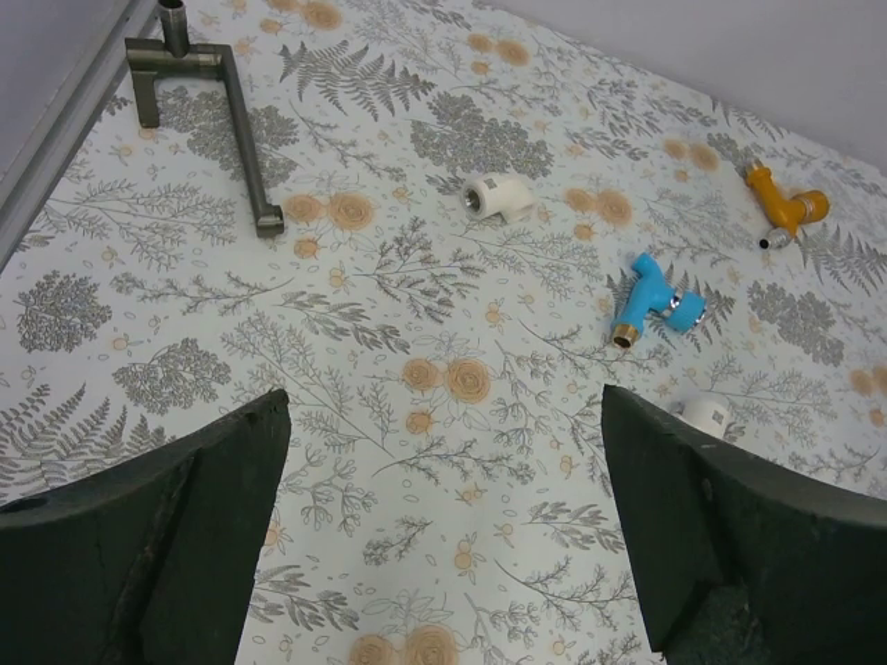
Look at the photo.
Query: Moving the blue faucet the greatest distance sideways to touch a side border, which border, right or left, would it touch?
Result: Left.
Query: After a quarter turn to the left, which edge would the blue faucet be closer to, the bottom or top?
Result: Top.
